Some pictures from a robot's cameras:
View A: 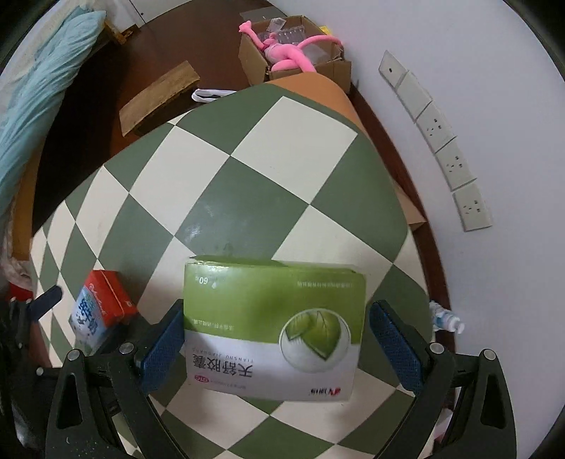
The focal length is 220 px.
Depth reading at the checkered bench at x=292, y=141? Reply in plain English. That's 6.4 inches.
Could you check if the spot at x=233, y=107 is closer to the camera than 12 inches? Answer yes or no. Yes
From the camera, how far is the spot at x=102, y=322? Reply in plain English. Approximately 4.9 inches.
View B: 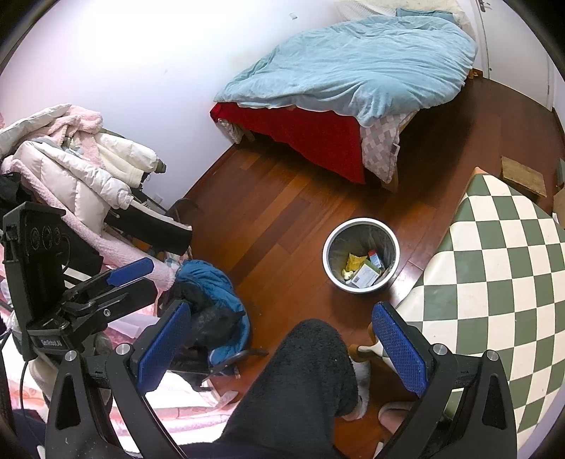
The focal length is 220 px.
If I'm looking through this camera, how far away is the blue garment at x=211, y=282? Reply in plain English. It's roughly 39.4 inches from the lens.
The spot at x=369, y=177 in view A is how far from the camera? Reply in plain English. Maybe 6.0 inches.
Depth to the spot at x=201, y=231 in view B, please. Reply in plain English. About 60.6 inches.
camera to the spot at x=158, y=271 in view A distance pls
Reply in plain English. About 6.4 inches.
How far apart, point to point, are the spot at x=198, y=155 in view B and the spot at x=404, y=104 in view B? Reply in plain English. I get 66.9 inches.
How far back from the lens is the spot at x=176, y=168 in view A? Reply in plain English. 6.7 inches or so.
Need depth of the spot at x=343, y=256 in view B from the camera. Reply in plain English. Roughly 31.7 inches.
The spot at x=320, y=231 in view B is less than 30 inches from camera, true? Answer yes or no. No
